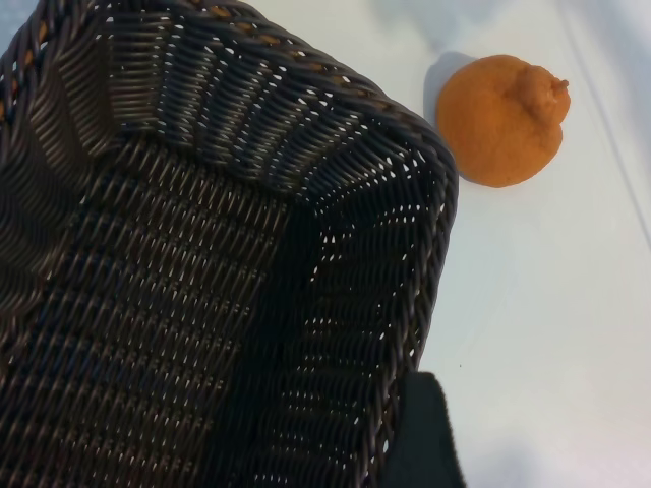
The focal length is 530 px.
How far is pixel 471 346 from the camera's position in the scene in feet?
0.78

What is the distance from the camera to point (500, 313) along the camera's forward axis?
0.806ft

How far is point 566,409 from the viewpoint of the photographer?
25.4cm

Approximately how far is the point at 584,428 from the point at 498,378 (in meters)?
0.06

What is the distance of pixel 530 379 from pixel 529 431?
23mm

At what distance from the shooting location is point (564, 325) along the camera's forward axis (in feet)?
0.85

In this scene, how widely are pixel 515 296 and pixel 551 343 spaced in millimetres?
30

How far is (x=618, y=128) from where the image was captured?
0.987 feet

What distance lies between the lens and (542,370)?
0.25 metres

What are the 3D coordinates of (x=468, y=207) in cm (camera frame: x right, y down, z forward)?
(6.3, -1.1, 24.5)

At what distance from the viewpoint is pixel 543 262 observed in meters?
0.26

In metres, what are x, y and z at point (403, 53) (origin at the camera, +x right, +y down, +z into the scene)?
(0.032, -0.079, 0.237)

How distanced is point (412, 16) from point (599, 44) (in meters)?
0.13

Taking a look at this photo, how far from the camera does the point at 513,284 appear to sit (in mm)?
250

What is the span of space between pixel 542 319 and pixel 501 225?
0.165 feet

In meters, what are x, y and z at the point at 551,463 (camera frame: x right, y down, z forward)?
(0.102, 0.108, 0.246)

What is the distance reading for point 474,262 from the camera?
0.24 m

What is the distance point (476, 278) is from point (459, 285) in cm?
1.1
